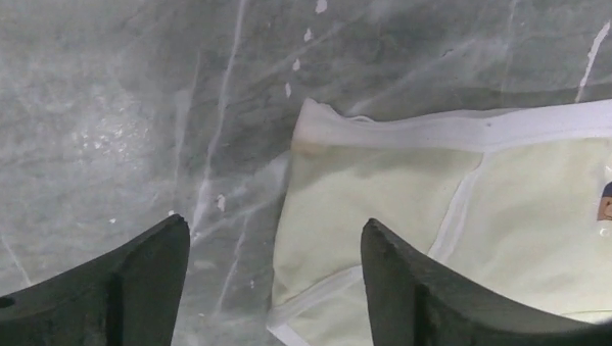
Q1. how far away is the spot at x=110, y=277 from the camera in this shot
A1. Around 8.9 cm.

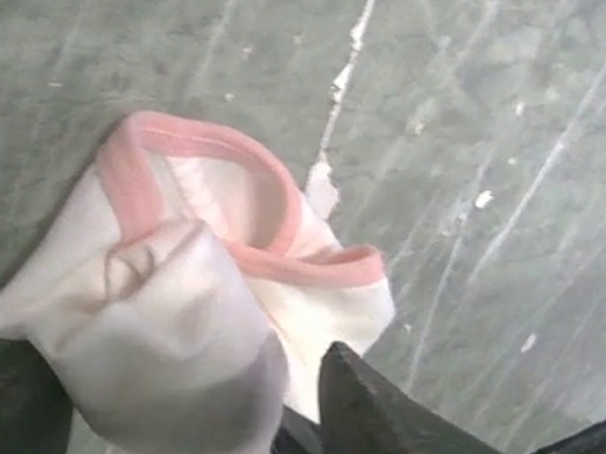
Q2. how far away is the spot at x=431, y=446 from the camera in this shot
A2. Around 9.3 cm.

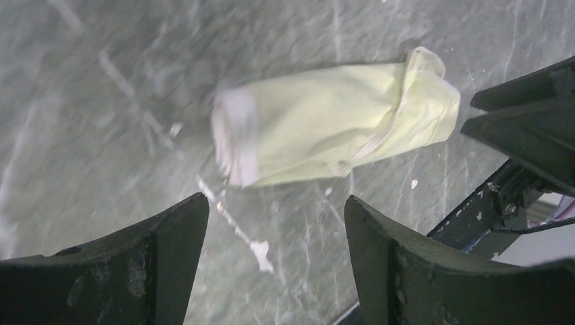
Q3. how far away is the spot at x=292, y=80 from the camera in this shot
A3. Around 21.9 cm.

